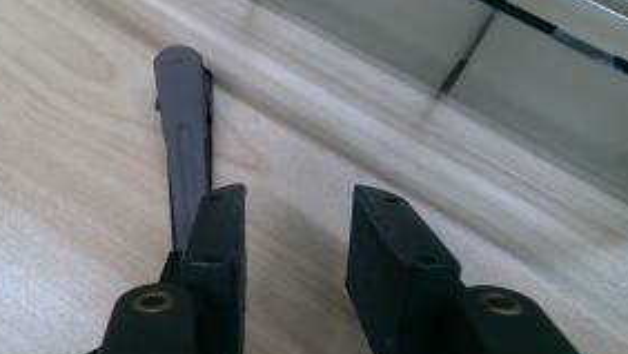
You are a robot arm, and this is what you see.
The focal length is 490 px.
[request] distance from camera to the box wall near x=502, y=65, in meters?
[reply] 0.106 m from the camera.
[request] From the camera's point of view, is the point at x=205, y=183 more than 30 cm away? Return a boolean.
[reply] False
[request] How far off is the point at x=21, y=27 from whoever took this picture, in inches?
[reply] Approximately 5.2 in.
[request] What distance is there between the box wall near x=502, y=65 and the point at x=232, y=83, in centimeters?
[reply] My estimate is 6.5 cm.
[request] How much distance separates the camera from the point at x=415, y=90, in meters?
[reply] About 0.133 m from the camera.
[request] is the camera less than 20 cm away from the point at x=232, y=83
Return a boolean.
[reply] True
